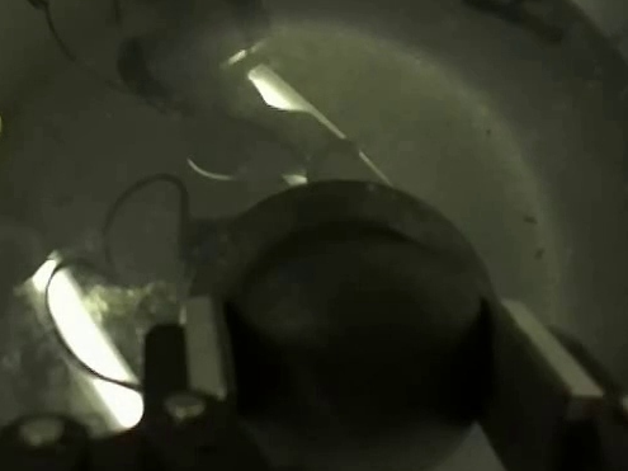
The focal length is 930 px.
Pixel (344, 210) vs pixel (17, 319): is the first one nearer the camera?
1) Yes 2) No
1
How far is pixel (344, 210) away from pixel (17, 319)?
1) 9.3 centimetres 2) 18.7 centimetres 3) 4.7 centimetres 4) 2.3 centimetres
1
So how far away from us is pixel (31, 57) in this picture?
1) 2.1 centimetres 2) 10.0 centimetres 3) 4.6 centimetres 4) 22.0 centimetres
4
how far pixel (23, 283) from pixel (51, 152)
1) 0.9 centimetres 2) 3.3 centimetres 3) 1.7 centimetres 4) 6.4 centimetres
2
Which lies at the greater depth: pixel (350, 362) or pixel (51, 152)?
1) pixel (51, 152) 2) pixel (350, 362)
1
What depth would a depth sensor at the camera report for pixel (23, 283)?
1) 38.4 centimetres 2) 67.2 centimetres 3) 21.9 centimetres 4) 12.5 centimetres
3
